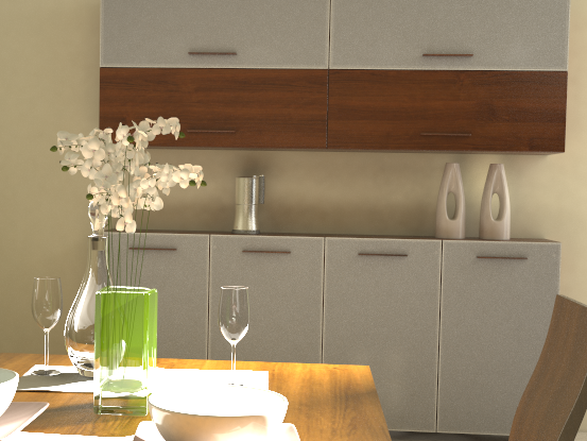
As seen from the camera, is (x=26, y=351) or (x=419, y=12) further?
(x=26, y=351)

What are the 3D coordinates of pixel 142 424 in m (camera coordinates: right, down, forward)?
(-0.27, 0.37, 1.67)

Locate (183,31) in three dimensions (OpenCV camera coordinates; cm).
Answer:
(-56, -95, 472)

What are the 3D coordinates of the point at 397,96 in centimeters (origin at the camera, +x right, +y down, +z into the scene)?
(51, -61, 471)

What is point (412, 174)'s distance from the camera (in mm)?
5057

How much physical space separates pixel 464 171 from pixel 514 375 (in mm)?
1091

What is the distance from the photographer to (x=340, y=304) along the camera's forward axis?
4.75 metres

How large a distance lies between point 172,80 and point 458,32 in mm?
1429

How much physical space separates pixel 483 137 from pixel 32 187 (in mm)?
2412

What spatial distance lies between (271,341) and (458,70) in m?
1.63

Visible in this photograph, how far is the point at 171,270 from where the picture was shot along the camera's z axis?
476 centimetres

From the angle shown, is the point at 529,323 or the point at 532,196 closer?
the point at 529,323

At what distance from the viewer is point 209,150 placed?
5.08m

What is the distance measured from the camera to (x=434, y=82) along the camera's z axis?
470cm

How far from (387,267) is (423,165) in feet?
2.14

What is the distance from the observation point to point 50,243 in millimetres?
5115

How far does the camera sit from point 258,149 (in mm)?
4893

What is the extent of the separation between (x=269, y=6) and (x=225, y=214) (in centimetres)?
112

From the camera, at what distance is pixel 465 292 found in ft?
15.5

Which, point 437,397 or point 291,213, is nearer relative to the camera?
point 437,397

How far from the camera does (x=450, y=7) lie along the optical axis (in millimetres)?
4685
